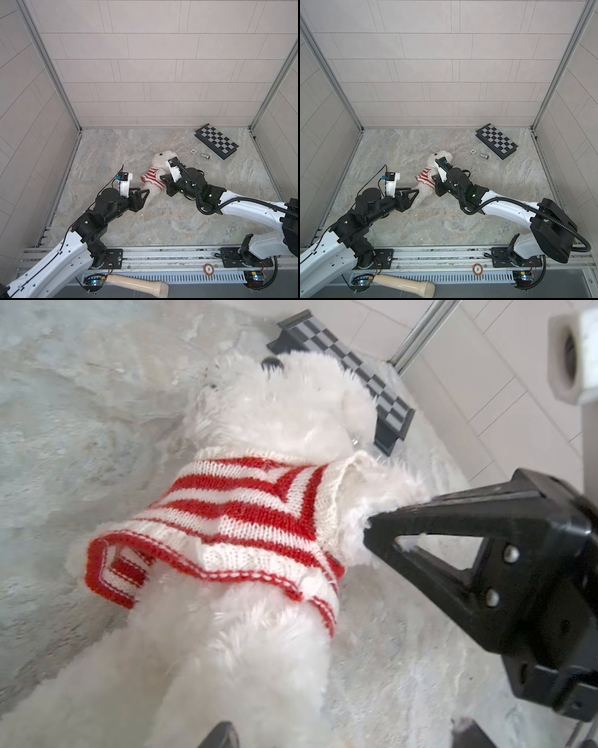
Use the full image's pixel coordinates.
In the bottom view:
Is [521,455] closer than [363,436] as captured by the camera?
No

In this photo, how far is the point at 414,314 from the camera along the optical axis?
0.80m

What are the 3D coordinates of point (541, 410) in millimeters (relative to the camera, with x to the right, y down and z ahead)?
(459, -198, 672)

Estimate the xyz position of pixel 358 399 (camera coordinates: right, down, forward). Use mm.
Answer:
(41, -78, 257)

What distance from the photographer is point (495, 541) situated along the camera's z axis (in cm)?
16.3

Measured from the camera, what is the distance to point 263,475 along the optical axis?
199 millimetres

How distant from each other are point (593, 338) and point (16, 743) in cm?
31.7

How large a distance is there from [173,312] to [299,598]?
0.47 metres

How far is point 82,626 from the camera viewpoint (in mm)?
270

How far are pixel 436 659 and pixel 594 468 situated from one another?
0.32 meters

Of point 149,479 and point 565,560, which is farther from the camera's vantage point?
point 149,479

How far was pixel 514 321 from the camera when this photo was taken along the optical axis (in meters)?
0.69

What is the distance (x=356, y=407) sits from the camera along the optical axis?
25.5 centimetres

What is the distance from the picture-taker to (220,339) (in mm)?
538

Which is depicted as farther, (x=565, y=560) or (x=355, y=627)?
(x=355, y=627)

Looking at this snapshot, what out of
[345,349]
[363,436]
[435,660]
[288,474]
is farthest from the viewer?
[345,349]

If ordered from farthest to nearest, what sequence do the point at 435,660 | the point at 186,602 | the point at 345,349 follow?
the point at 345,349 > the point at 435,660 > the point at 186,602

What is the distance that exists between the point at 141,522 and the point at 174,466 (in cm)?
20.2

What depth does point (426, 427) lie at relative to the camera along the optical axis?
0.76 m

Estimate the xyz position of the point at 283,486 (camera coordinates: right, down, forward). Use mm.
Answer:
(-7, -17, 190)

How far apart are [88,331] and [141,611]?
34.0 centimetres

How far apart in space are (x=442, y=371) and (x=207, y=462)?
76.4 centimetres

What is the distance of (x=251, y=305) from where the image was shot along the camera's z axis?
2.121 ft
